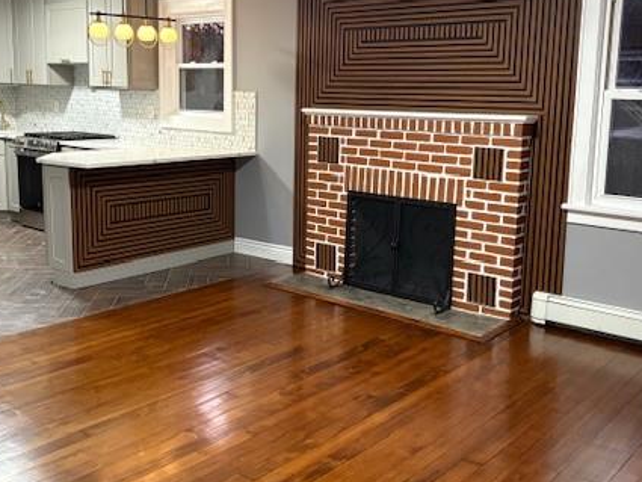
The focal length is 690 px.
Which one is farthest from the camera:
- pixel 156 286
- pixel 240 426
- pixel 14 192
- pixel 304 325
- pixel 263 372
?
pixel 14 192

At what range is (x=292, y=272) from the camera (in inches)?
217

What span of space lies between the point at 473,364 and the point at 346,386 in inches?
29.7

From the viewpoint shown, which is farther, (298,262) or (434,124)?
(298,262)

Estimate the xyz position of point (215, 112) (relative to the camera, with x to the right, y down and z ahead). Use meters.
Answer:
(-0.96, -1.17, 6.18)

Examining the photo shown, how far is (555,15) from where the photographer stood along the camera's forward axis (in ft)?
13.5

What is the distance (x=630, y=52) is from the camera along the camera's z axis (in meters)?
3.97

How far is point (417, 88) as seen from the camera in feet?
15.7

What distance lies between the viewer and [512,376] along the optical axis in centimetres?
361

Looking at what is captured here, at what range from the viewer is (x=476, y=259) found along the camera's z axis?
14.9 ft

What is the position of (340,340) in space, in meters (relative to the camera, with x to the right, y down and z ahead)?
(0.11, 0.58, 4.07)

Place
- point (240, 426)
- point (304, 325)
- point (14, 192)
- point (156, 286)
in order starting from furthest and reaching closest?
point (14, 192)
point (156, 286)
point (304, 325)
point (240, 426)

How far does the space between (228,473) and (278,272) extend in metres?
2.94

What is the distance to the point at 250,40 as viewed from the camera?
5.70 meters

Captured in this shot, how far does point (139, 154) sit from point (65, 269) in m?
1.03

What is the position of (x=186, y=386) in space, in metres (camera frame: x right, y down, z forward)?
(-0.65, 0.70, 3.39)

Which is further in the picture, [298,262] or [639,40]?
[298,262]

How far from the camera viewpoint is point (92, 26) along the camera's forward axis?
4785mm

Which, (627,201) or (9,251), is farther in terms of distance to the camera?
(9,251)

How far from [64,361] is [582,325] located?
2.99m

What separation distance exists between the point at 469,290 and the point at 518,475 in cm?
201

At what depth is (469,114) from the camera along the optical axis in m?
4.50

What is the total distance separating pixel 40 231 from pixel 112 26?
2.09 meters
